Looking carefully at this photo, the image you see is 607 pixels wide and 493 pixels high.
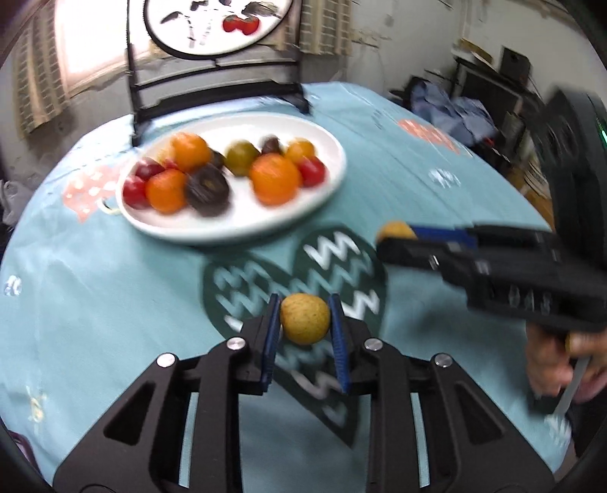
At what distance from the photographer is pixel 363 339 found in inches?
3.29

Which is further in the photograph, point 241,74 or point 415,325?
point 241,74

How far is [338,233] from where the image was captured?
0.20 m

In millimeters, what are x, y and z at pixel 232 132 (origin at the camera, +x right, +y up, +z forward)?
(-105, 160, 309)

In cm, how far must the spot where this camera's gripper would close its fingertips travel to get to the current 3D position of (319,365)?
4.4

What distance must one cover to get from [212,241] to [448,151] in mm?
415

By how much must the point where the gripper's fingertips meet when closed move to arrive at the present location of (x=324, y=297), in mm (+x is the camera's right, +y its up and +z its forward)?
(16, -6, 34)

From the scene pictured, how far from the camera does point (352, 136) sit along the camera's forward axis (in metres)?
0.34

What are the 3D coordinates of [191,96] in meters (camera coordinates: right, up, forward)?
(-0.225, 0.290, 0.362)

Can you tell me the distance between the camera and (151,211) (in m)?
0.20

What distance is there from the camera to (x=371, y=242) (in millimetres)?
200

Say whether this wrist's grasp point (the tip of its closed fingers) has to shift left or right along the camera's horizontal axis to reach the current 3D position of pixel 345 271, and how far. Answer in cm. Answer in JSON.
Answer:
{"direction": "right", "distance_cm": 3.3}

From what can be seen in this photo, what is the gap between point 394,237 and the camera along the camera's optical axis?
0.402ft

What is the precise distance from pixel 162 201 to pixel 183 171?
1.37 inches

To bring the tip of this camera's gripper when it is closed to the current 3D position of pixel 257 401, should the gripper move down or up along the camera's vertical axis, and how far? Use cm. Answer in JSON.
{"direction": "down", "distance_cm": 6.0}

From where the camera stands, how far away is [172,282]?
158 mm

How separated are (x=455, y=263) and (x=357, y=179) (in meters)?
0.20

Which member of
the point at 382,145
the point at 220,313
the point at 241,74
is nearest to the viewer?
the point at 220,313

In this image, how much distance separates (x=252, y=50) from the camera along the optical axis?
0.77m

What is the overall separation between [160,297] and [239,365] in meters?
0.12

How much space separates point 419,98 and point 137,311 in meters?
1.30

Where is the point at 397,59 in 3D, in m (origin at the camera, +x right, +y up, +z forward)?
(0.548, 1.064, 0.978)

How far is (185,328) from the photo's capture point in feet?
0.45

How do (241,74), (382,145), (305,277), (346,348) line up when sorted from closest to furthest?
1. (346,348)
2. (305,277)
3. (382,145)
4. (241,74)

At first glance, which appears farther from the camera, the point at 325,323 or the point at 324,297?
the point at 324,297

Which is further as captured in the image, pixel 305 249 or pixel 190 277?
pixel 305 249

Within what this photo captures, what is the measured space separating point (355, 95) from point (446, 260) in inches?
23.42
